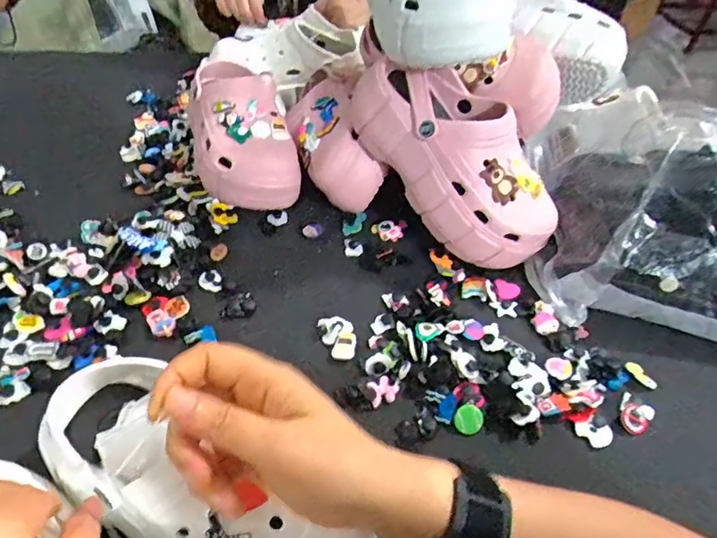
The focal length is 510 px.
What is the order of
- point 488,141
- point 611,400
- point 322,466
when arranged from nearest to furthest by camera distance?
point 322,466
point 611,400
point 488,141

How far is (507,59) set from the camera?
545 mm

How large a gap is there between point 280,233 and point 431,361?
24.3cm

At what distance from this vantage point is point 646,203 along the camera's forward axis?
501 mm

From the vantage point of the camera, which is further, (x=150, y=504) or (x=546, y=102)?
(x=546, y=102)

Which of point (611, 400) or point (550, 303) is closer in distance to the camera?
point (611, 400)

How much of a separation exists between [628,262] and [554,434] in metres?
0.178

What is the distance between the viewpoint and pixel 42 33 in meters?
1.327

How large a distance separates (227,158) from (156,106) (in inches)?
11.35

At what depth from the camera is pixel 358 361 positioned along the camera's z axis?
1.541 ft

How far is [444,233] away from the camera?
21.20 inches

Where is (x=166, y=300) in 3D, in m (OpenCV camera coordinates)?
(-0.192, 0.031, 0.508)

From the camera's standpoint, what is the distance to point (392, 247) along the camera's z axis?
58.1 centimetres

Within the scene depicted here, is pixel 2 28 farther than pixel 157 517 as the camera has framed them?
Yes

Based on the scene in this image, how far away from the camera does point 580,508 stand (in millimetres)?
302

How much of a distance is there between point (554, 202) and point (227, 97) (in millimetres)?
394

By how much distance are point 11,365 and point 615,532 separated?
484 millimetres

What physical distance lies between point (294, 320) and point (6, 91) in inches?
31.73

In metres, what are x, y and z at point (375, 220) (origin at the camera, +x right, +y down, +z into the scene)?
(0.020, -0.058, 0.615)

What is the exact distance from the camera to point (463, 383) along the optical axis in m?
0.460

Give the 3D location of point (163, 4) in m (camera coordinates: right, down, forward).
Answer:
(-0.547, -0.743, 1.429)

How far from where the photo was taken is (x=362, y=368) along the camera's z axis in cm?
46.6

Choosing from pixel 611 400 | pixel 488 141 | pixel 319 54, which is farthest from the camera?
pixel 319 54
